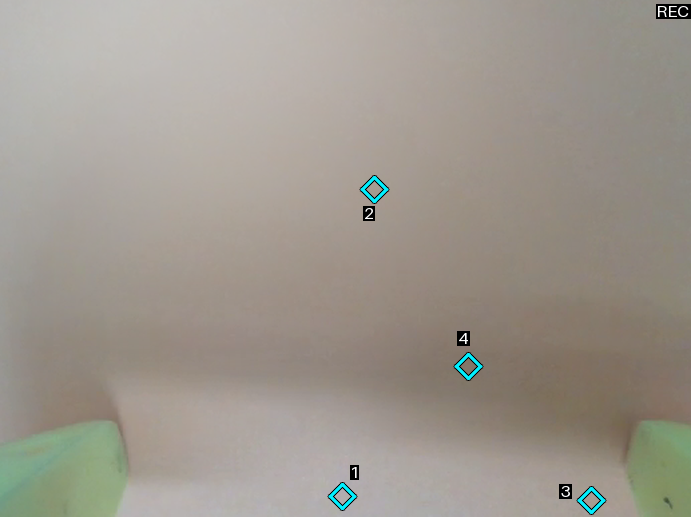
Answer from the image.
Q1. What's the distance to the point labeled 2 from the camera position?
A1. Depth: 81 millimetres.

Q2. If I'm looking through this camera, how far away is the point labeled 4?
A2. Roughly 90 millimetres from the viewpoint.

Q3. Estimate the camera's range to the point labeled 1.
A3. 100 millimetres, roughly.

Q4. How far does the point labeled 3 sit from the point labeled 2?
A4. Somewhere around 74 millimetres.

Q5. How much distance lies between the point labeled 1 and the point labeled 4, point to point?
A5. ~36 millimetres

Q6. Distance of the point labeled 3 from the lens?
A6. Its depth is about 99 millimetres.

